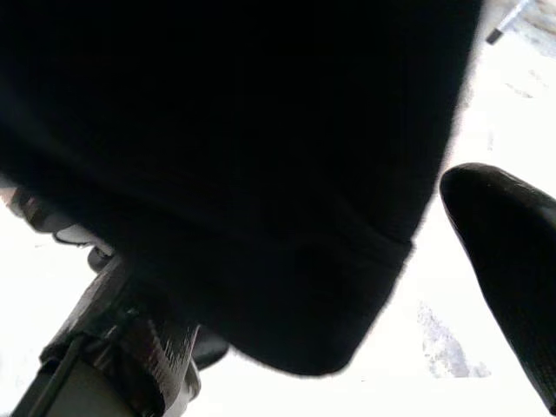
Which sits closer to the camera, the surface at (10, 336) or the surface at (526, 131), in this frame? surface at (10, 336)
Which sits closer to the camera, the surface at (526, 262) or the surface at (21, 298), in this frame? surface at (526, 262)
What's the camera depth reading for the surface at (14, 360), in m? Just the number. 0.574
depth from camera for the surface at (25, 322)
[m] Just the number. 0.593
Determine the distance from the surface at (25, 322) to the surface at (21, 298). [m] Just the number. 0.043
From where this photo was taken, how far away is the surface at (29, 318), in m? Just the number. 0.596
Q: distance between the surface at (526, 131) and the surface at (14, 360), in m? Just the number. 1.126
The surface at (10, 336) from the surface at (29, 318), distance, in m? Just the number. 0.036
